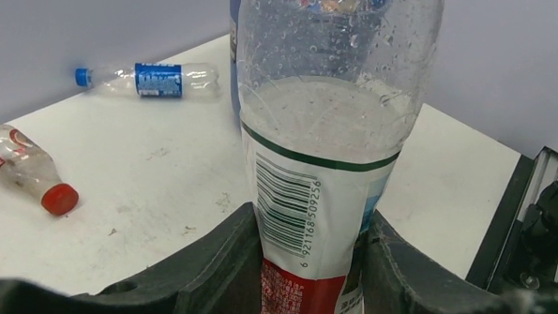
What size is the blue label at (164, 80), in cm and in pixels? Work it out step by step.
Real size ≈ 7.5 cm
Edges: (135, 80), (181, 80)
Size in the image = 181 - 135 = 46 px
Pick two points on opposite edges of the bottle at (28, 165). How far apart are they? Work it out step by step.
Real size ≈ 5.7 cm
Edges: (13, 185), (41, 149)
Size in the image = sqrt((41 - 13)^2 + (185 - 149)^2) = 46 px
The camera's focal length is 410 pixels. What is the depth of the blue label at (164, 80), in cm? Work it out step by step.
Depth = focal length * real size / size in the image = 410 * 7.5 / 46 = 66.8 cm
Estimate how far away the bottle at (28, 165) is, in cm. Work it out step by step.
Depth = focal length * real size / size in the image = 410 * 5.7 / 46 = 50.8 cm
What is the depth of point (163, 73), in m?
0.701
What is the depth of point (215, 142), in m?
0.688
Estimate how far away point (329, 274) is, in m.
0.121
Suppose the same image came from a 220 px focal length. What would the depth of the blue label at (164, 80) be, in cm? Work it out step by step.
Depth = focal length * real size / size in the image = 220 * 7.5 / 46 = 35.9 cm
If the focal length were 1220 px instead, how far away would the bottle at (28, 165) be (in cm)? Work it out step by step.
Depth = focal length * real size / size in the image = 1220 * 5.7 / 46 = 151.2 cm
